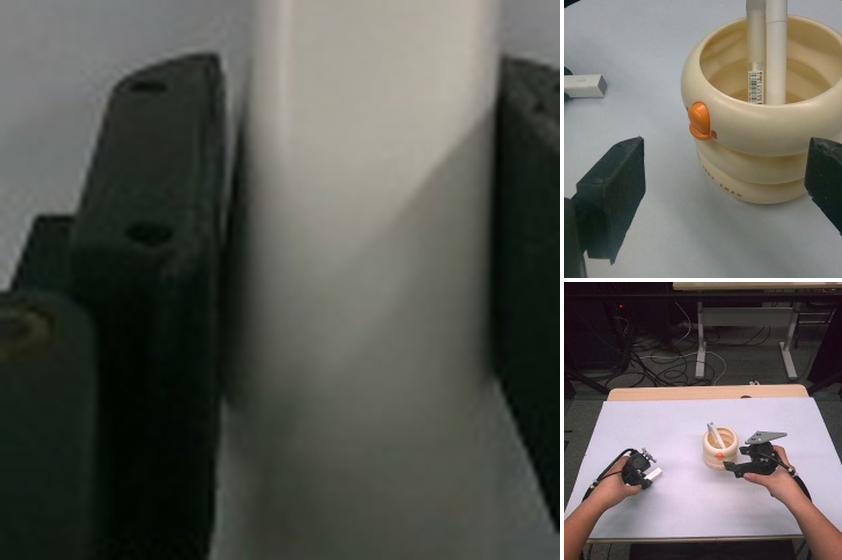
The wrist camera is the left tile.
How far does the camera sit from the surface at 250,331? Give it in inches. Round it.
3 in

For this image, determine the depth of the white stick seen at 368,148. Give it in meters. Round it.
0.08 m

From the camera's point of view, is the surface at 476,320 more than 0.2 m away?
no

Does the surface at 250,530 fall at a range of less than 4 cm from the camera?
no

